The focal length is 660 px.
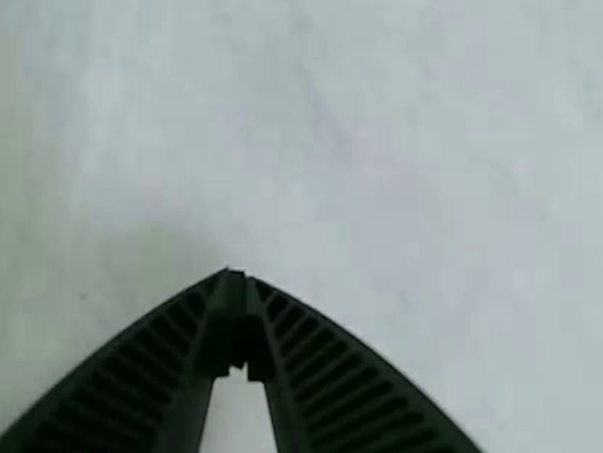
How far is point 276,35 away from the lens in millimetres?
150

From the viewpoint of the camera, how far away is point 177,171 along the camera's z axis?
147 mm

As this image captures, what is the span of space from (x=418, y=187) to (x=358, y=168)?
0.013 m

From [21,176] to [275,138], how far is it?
5.9 cm

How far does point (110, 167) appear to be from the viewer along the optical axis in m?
0.148

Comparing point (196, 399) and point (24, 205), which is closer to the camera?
point (196, 399)

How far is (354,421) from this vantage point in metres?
0.091

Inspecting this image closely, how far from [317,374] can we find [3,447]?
4.4cm

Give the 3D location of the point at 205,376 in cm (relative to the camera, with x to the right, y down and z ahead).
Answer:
(-1.6, 2.5, 11.1)

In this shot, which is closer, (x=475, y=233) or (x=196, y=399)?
(x=196, y=399)

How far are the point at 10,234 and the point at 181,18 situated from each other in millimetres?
63

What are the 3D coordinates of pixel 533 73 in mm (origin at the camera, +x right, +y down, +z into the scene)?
(51, -33, 145)

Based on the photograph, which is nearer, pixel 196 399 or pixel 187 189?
pixel 196 399

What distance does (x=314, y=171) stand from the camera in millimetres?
145

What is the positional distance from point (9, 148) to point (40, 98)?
0.044 ft

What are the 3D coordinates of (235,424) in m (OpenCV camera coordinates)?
(-0.014, 0.041, 0.138)

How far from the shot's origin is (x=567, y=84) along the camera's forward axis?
0.472ft

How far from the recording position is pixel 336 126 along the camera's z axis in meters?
0.146

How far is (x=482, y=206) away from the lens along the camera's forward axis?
142 millimetres

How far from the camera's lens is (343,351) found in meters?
0.107

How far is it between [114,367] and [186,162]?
0.058 metres
